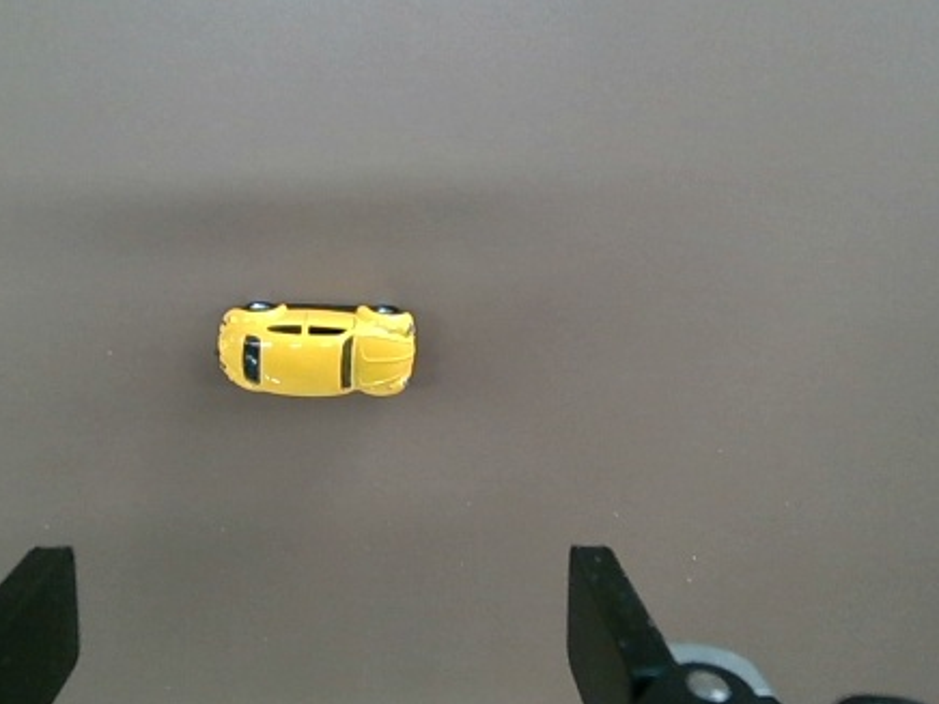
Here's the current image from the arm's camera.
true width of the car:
47 millimeters.
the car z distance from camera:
416 millimeters.
